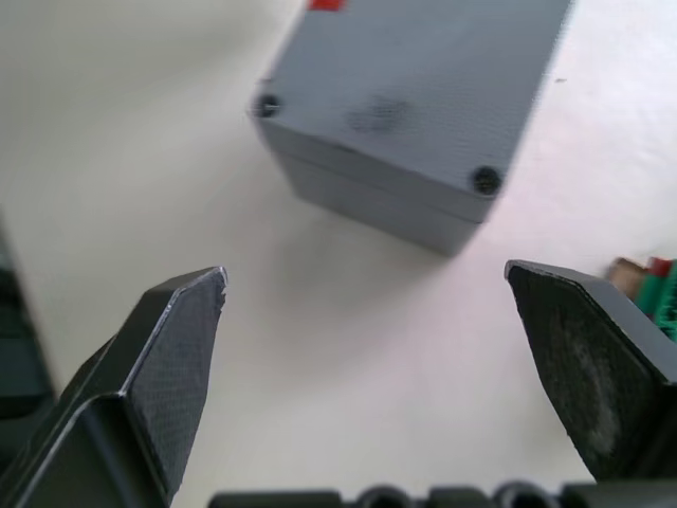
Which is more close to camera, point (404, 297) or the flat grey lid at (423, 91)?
the flat grey lid at (423, 91)
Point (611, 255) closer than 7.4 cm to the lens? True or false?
false
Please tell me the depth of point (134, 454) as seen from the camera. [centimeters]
6.1 cm
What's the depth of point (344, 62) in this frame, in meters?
0.111 m
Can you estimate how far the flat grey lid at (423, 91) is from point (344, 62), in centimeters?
2.3 cm
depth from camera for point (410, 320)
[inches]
5.8 in
